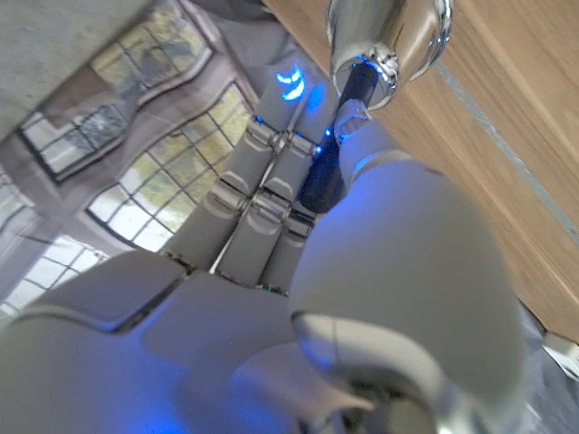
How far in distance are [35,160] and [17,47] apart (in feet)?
0.578

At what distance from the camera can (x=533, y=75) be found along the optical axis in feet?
1.083

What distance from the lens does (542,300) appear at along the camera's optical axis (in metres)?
0.670

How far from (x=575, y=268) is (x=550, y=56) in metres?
0.417

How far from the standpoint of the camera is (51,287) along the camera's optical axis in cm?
57.3

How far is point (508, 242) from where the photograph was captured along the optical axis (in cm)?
60.1

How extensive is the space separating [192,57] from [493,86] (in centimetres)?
55.2

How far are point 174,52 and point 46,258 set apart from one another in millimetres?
466

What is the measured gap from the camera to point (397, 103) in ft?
1.766

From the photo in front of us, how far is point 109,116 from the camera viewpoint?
1.782 ft

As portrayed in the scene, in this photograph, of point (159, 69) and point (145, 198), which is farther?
point (159, 69)

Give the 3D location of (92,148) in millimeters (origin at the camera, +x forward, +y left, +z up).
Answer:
(535, 383, 122)

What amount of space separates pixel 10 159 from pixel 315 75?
25.51 inches

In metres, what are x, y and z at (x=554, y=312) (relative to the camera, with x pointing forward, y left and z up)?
(0.670, -0.686, -0.230)

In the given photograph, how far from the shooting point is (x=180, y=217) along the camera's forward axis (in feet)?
1.693

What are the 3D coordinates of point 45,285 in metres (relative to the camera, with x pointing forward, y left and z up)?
(0.569, 0.511, -0.133)

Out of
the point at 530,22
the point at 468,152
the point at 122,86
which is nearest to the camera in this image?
the point at 530,22

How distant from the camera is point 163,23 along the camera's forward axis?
0.579 m

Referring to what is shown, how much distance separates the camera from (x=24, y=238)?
521mm

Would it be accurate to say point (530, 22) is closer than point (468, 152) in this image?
Yes

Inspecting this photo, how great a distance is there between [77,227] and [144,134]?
207mm

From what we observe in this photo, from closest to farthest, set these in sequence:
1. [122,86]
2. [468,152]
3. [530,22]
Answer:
[530,22] < [468,152] < [122,86]
